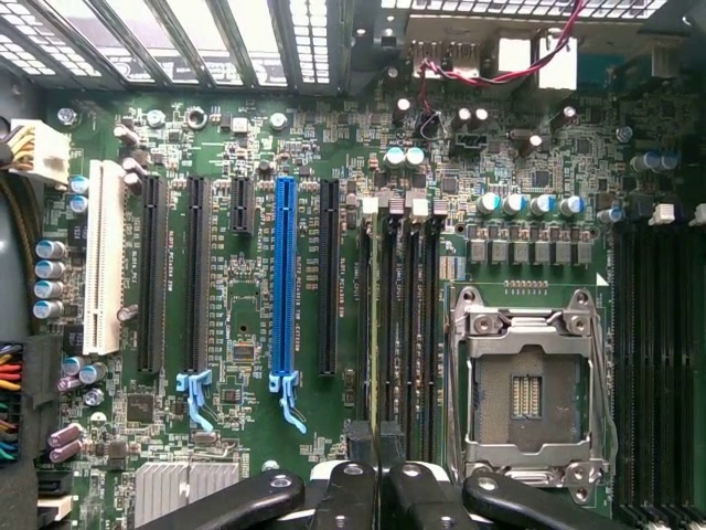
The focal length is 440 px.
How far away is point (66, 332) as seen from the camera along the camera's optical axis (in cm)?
20.0

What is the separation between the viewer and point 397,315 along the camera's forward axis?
0.682ft

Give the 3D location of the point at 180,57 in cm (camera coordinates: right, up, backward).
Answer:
(-7.2, 8.9, -18.1)

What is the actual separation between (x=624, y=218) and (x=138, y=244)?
9.23 inches

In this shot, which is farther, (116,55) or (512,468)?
(512,468)

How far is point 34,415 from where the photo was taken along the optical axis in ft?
0.605

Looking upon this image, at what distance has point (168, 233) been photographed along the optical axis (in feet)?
0.677

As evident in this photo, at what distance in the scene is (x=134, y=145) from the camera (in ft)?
0.676

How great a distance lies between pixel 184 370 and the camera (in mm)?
198

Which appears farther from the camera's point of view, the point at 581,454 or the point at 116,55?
the point at 581,454

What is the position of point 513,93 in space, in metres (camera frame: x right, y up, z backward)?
(0.077, 0.085, -0.207)

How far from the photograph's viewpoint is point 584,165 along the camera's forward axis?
0.215 metres

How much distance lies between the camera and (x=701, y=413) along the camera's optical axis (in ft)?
0.693

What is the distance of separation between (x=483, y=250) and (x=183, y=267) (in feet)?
0.470

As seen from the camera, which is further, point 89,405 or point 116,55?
point 89,405

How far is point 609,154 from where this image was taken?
0.216 meters

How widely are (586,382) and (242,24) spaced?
0.217 meters

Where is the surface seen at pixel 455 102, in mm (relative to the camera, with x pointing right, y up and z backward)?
(51, 82, -212)

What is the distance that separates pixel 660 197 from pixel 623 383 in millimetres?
95

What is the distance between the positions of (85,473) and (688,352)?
0.296 metres

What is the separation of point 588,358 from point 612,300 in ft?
0.104
